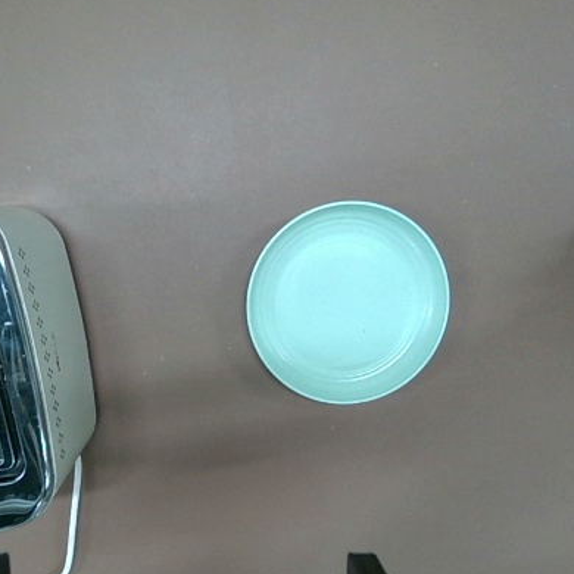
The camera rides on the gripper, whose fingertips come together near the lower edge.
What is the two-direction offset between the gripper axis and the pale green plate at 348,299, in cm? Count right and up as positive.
[14.1, 7.6]
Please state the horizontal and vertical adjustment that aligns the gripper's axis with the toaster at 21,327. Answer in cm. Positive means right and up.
[-12.9, 5.6]
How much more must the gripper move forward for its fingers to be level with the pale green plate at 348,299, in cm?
41.6
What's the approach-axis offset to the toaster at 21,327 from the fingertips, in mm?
245
